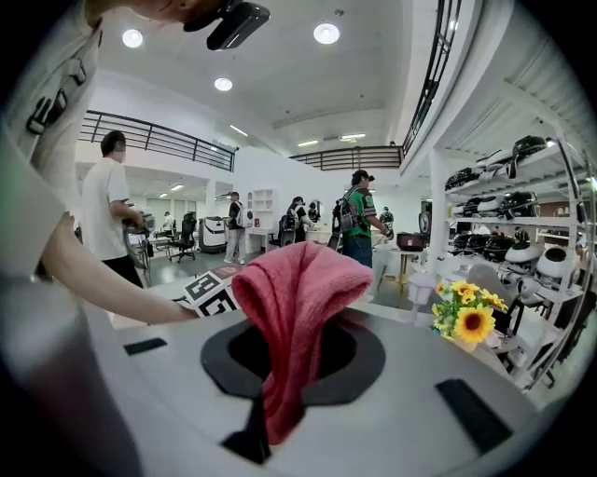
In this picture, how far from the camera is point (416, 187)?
Roughly 438.5 cm from the viewpoint.

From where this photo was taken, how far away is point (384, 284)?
208.7 cm or so.

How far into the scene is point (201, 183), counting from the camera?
427.3 cm or so.

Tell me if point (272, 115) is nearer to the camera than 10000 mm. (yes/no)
yes

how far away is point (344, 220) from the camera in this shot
It's 153.6 cm away.

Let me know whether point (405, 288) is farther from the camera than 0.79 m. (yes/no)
yes

